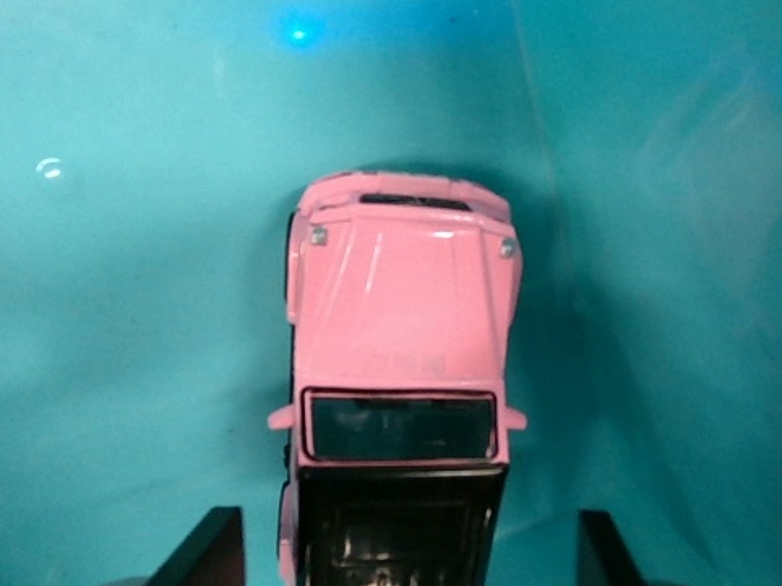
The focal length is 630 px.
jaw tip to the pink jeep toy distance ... 76 millimeters
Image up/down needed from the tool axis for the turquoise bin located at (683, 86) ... Up
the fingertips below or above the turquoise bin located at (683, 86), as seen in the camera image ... Below
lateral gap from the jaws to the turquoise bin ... Right: 47 millimeters
